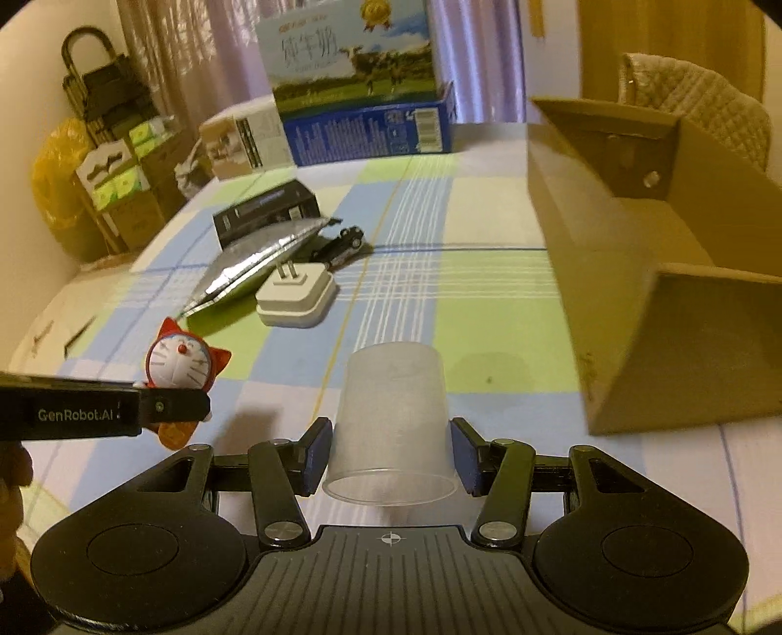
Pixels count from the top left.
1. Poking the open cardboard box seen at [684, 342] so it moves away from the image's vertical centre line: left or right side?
left
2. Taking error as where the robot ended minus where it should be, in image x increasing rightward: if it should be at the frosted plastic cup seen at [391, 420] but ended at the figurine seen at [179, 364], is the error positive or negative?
negative
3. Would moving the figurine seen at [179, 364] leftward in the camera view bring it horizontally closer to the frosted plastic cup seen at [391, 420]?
no
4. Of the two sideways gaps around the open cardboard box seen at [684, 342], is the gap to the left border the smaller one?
no
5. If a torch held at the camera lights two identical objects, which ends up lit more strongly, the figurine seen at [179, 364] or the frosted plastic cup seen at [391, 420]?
the frosted plastic cup
